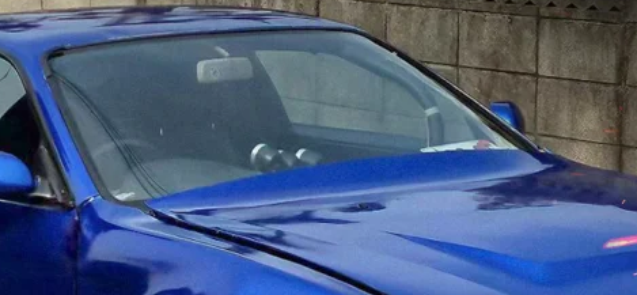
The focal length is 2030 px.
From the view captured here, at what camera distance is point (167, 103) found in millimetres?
5714

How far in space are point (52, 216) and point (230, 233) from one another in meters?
0.63

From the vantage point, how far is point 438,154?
5897mm

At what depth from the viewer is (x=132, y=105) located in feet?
18.6

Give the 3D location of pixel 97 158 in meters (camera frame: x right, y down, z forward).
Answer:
(-0.60, 0.03, 5.50)

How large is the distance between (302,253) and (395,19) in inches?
199

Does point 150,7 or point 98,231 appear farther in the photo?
point 150,7

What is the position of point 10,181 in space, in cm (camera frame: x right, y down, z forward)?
(-81, 9, 531)

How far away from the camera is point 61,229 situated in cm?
536

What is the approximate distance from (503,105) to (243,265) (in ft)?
6.52

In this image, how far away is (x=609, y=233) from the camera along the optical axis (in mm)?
5062

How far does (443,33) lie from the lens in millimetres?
9511

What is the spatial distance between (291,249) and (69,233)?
2.52 feet

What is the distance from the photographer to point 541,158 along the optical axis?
6.20 m

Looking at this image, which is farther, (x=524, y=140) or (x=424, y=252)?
(x=524, y=140)

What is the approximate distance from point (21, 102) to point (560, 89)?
3761mm

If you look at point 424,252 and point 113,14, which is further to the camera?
point 113,14

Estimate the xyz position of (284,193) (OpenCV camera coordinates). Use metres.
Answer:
(-0.09, 0.12, 5.47)

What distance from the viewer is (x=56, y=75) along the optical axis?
19.0 feet

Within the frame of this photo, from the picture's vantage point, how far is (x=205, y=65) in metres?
5.91

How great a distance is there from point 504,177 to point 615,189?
1.07 feet
